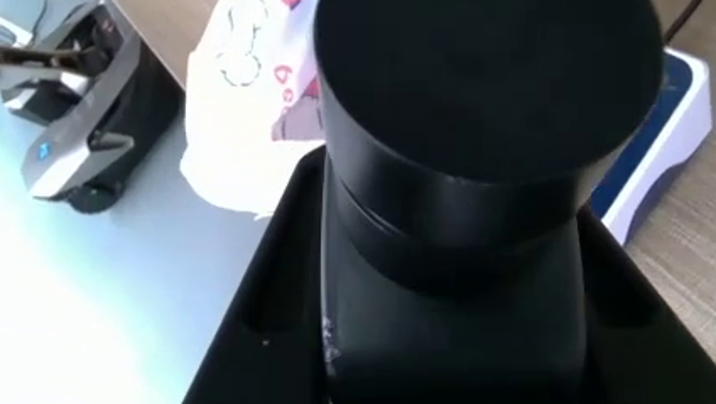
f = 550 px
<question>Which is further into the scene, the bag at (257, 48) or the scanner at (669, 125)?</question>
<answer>bag</answer>
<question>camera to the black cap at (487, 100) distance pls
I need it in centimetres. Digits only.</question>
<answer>5.0</answer>
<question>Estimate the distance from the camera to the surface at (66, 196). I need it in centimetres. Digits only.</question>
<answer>159.4</answer>
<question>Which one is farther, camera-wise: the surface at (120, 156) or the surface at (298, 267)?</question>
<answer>surface at (120, 156)</answer>
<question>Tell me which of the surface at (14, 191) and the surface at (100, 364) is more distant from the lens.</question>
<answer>surface at (14, 191)</answer>
